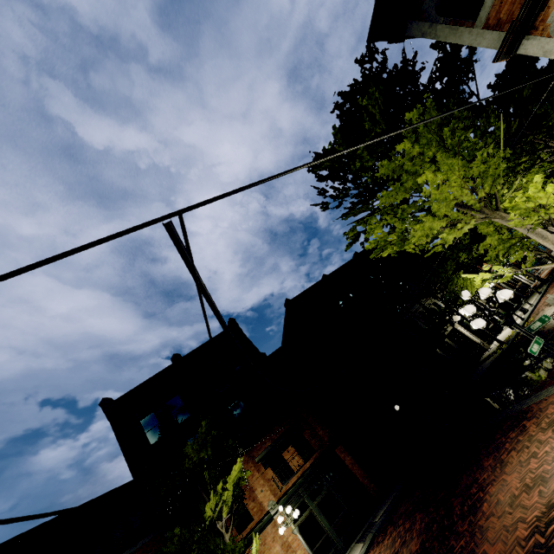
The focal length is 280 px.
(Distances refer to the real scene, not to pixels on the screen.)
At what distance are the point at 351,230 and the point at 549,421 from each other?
8289 millimetres

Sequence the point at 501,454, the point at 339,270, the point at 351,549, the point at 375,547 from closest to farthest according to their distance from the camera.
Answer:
the point at 501,454 → the point at 375,547 → the point at 351,549 → the point at 339,270

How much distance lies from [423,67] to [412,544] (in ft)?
85.6

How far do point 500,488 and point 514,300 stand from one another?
2705 centimetres

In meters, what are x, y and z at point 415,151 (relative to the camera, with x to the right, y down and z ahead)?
(3.64, -3.29, 7.30)

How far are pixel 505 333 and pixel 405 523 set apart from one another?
18.0 metres

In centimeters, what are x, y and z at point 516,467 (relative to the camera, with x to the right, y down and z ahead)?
(680, 540, 787)

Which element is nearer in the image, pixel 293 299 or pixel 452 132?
pixel 452 132

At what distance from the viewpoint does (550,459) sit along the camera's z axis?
6918mm

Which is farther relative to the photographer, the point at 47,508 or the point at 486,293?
the point at 47,508

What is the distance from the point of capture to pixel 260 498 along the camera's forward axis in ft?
51.4

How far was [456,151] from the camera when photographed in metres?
7.08

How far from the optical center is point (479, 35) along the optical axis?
252 inches

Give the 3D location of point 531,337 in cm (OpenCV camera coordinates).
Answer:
(594, 141, 647)

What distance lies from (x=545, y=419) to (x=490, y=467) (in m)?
2.34

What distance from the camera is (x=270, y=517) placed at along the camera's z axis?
15.1 meters

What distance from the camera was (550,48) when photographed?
18.7 ft

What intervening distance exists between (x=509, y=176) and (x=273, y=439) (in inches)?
778

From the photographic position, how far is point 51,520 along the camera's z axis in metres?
11.8

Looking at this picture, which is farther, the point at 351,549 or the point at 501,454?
the point at 351,549

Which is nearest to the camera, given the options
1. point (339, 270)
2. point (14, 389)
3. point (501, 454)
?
point (501, 454)

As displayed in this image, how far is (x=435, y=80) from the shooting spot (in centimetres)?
1767

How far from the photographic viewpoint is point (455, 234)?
7602 mm
